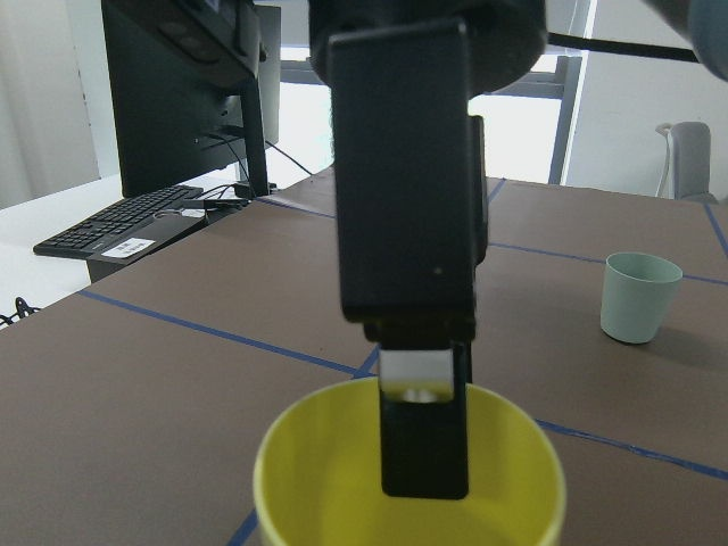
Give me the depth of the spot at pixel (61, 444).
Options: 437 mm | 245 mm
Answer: 437 mm
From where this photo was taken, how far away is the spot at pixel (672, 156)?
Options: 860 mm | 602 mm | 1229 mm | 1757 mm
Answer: 1757 mm
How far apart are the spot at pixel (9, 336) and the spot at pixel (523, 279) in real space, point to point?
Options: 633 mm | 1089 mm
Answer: 633 mm
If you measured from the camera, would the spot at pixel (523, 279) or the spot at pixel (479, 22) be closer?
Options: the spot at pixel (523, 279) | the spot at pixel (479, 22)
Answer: the spot at pixel (479, 22)
